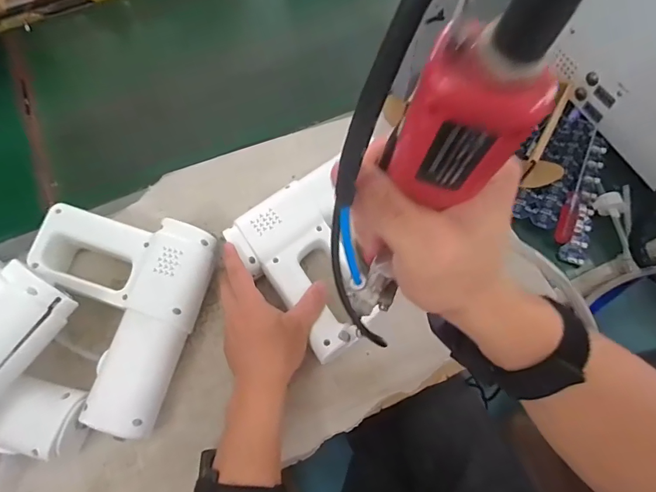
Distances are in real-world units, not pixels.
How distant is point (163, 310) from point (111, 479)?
6.69 inches

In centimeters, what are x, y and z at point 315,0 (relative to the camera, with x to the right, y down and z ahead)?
(-2.5, -48.6, 82.4)

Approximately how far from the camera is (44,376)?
420mm

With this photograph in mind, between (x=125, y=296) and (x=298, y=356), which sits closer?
(x=298, y=356)

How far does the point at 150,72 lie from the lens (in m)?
0.817

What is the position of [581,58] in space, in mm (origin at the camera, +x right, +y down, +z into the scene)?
(311, -230, 514)

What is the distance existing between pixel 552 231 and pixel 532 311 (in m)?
0.306

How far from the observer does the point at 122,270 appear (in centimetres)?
47.7

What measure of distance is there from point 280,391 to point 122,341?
163 millimetres

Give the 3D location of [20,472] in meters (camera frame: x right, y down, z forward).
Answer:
(-0.301, 0.222, 0.394)

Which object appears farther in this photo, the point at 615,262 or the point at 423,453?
the point at 423,453

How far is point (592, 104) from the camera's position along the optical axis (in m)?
0.522

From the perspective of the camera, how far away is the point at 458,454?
1.672 ft

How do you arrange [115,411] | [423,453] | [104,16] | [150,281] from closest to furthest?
[115,411], [150,281], [423,453], [104,16]

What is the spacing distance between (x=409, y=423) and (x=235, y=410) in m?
0.278

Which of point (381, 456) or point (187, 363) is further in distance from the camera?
point (381, 456)

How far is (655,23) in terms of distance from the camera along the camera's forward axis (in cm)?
42.5

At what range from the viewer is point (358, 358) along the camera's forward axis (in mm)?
440

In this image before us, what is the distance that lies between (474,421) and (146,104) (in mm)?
804

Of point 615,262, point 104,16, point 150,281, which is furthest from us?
point 104,16

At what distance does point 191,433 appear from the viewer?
1.338ft

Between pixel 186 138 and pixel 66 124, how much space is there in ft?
0.730

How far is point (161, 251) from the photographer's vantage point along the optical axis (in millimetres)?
417
